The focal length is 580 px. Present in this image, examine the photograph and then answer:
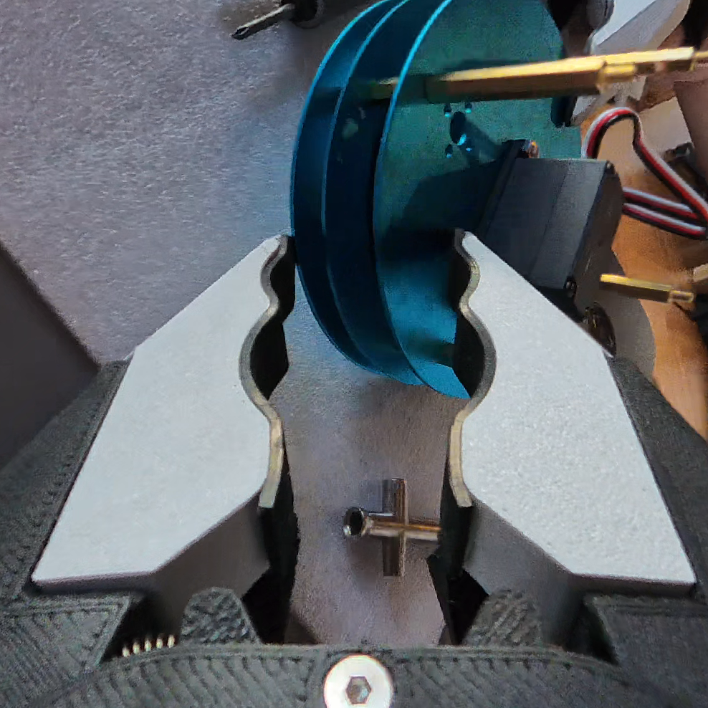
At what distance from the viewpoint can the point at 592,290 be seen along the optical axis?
0.511ft

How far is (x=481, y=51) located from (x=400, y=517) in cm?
13.1

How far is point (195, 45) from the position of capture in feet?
0.537

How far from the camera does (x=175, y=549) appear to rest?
2.74 inches

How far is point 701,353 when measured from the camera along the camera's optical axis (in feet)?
10.213

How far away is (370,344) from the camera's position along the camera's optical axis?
14.7cm

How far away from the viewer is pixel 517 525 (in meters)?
0.070

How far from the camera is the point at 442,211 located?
0.478 feet

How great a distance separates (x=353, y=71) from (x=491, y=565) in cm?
10.9

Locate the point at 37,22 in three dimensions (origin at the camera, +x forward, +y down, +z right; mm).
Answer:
(133, -80, -75)

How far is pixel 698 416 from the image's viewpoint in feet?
9.301

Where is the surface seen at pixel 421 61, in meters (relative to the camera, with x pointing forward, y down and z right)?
(0.125, -0.068, 0.016)

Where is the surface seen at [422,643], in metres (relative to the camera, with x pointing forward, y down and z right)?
(0.182, 0.084, 0.021)

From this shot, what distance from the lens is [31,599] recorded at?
2.61 inches
